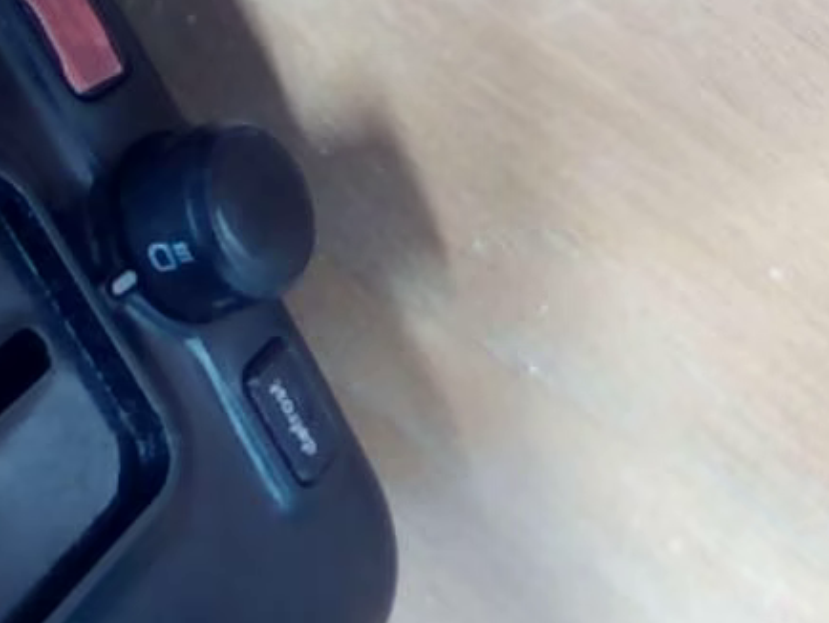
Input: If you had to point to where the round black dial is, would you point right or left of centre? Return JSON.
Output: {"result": "left"}
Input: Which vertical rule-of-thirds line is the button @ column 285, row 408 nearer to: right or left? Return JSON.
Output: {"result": "left"}
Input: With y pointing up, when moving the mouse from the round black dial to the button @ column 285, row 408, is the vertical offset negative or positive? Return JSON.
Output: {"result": "negative"}
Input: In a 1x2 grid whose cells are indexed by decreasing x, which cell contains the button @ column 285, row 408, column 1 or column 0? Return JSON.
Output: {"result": "column 1"}
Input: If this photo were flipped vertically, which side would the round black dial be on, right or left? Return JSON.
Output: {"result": "left"}
